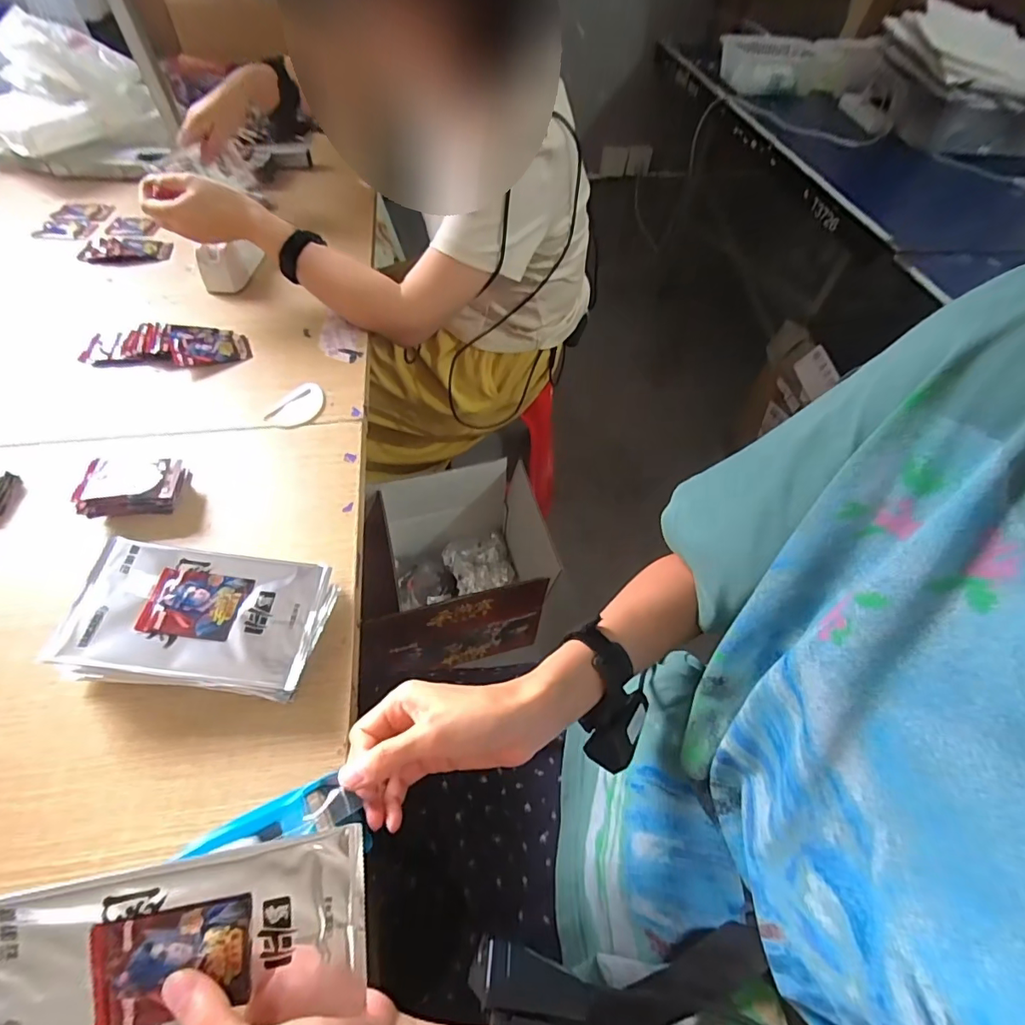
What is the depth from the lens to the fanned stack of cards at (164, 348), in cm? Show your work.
Edges: (81, 352), (252, 355)
True span across the line of sight ≈ 21.6 cm
Span in the image = √((252 - 81)² + (355 - 352)²) = 171 px
Focal length ≈ 500 px
Distance from the camera = focal length · true span / span in the image = 500 · 21.6 / 171 = 63.2 cm
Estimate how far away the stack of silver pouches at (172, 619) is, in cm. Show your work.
Edges: (72, 604), (319, 638)
True span across the line of sight ≈ 20.1 cm
Span in the image = √((319 - 72)² + (638 - 604)²) = 249 px
Distance from the camera = focal length · true span / span in the image = 500 · 20.1 / 249 = 40.4 cm
